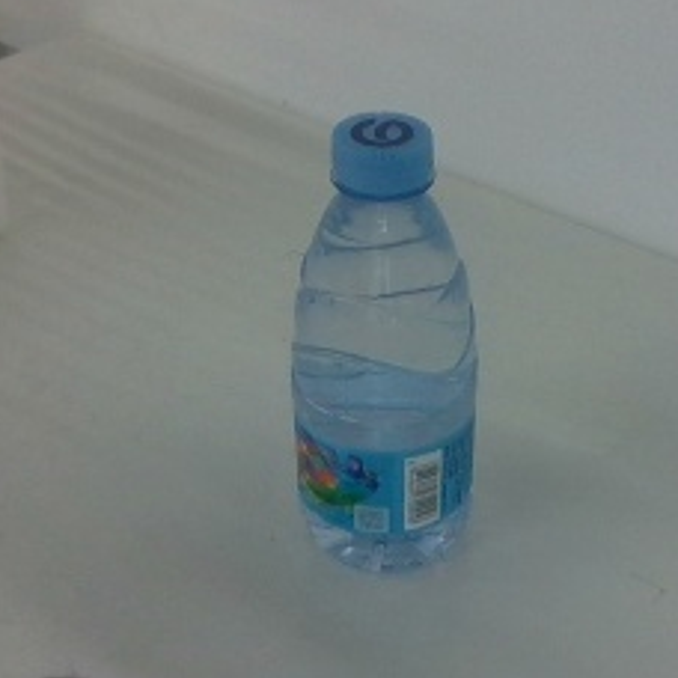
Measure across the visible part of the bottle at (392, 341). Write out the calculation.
Actual size: about 5.9 cm
Edges: (295, 341), (474, 341)
Apparent size = 474 - 295 = 179 px
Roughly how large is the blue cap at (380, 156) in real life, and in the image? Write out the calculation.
Actual size: about 3.0 cm
Edges: (334, 156), (432, 156)
Apparent size = 432 - 334 = 98 px
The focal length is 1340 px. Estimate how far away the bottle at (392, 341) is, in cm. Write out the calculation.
Distance = focal length * actual size / apparent size = 1340 * 5.9 / 179 = 44.2 cm
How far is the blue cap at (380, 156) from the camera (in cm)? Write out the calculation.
Distance = focal length * actual size / apparent size = 1340 * 3.0 / 98 = 41.0 cm
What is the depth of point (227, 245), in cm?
67.9
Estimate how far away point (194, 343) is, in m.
0.61
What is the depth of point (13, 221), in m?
0.69
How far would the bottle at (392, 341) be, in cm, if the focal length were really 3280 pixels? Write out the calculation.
Distance = focal length * actual size / apparent size = 3280 * 5.9 / 179 = 108.1 cm
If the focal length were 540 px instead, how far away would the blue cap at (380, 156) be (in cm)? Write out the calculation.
Distance = focal length * actual size / apparent size = 540 * 3.0 / 98 = 16.5 cm
